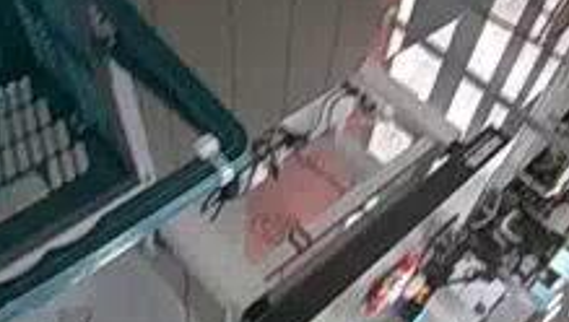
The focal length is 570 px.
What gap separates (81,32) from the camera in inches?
11.57

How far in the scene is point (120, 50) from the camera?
0.926ft

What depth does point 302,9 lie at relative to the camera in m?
0.66

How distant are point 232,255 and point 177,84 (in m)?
1.41

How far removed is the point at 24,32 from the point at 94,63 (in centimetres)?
14.3

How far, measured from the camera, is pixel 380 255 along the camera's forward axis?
160.2 centimetres

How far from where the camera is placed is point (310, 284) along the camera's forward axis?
5.076 feet

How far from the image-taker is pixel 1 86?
44.9 centimetres

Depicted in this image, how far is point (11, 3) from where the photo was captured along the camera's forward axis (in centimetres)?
39.9

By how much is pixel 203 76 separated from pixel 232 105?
83 mm

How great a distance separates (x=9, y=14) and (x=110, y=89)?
0.14m

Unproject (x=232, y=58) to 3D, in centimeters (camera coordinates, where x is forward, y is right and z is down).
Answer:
(64.2, -5.6, -11.6)

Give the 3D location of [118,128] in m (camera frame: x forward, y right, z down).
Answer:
(0.350, -0.097, -0.020)

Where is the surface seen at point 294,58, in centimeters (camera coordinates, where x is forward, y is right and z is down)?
(72.0, 1.5, -13.1)

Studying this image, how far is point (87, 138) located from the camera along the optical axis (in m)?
0.41

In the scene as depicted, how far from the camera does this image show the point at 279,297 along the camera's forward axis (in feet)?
5.19

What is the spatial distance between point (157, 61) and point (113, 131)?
0.448 ft

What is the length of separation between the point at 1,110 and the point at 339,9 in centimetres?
41.7
